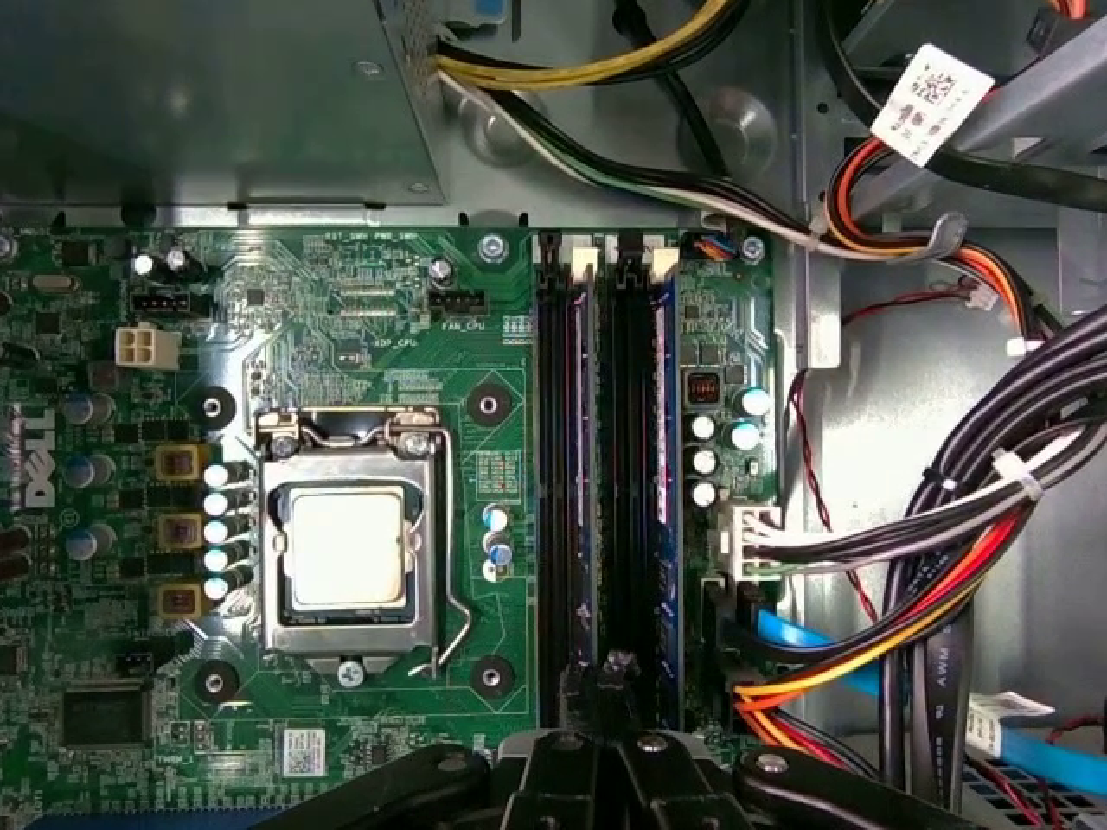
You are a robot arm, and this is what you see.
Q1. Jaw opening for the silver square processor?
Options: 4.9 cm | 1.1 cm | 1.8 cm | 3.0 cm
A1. 3.0 cm

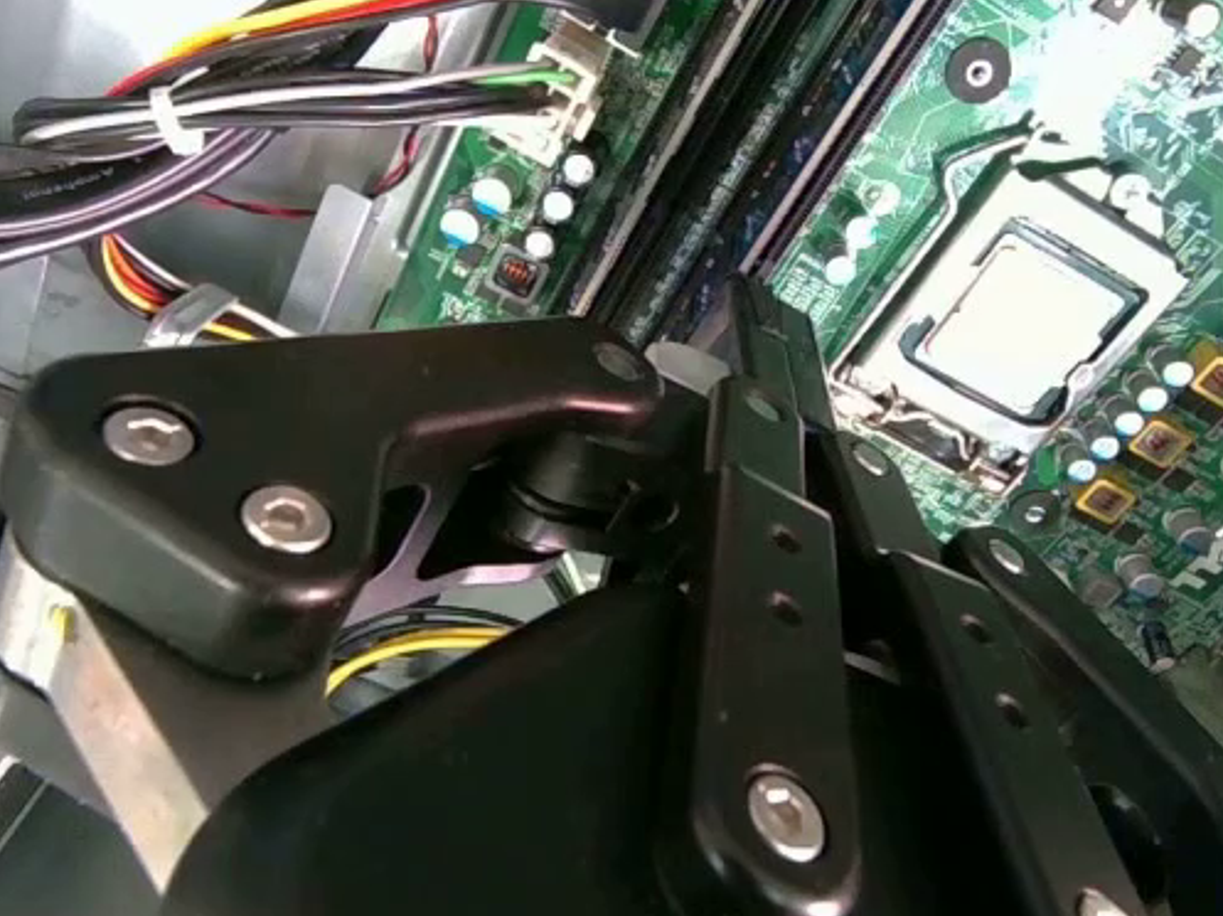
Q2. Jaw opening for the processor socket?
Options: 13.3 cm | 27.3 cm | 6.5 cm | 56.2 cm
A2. 6.5 cm

